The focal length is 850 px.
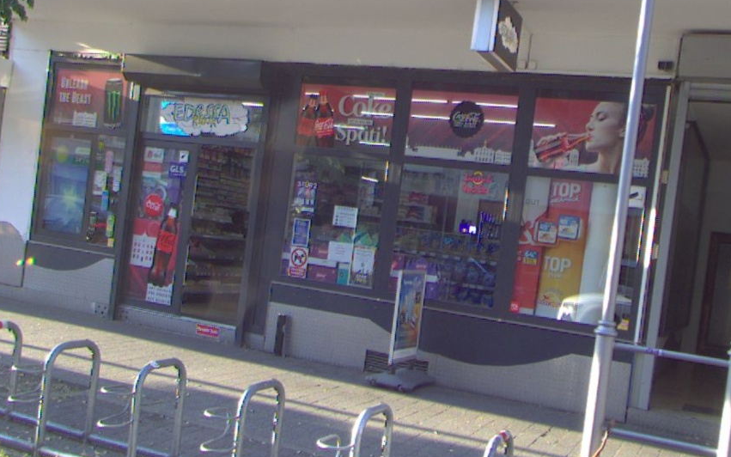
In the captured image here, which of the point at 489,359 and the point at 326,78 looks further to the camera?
the point at 326,78

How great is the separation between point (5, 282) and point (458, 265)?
20.1 feet

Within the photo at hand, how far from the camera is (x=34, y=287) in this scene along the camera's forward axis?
37.5ft

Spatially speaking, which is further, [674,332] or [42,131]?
[42,131]

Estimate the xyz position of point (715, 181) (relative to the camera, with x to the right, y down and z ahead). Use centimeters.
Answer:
(548, -70, 1311)

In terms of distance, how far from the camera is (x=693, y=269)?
1305 cm

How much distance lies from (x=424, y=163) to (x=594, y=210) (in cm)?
188

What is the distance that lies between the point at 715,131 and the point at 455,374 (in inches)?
180

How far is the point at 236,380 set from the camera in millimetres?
8012

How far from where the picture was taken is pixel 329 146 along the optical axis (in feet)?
31.7

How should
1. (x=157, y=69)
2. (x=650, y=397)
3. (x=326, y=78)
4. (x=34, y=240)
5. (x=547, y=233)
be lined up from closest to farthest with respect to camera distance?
(x=650, y=397) → (x=547, y=233) → (x=326, y=78) → (x=157, y=69) → (x=34, y=240)

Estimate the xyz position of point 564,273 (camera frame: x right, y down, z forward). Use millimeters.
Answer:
(2028, 446, 8535)

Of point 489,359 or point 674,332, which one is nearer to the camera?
point 489,359

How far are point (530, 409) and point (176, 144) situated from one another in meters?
5.32

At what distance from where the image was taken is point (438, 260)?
413 inches

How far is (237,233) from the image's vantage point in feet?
45.4

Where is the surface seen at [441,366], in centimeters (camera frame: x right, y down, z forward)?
(82, 142, 897)

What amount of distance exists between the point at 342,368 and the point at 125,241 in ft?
11.0

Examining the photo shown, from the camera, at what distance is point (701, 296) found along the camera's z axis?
1309 cm

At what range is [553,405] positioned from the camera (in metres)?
8.42

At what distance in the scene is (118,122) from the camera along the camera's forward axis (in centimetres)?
1106

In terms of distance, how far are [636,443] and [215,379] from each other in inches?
154

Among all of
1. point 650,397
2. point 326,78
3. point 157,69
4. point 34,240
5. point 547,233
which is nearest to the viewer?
point 650,397
